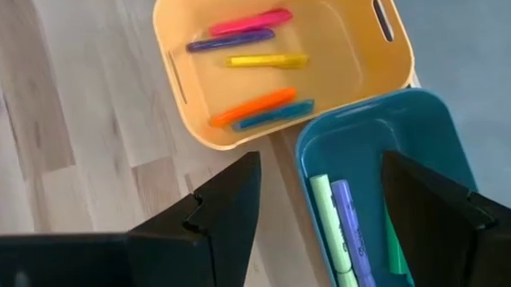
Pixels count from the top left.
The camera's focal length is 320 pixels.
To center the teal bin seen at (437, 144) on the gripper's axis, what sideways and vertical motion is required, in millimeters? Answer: right 126, down 84
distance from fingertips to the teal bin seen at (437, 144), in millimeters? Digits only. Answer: 234
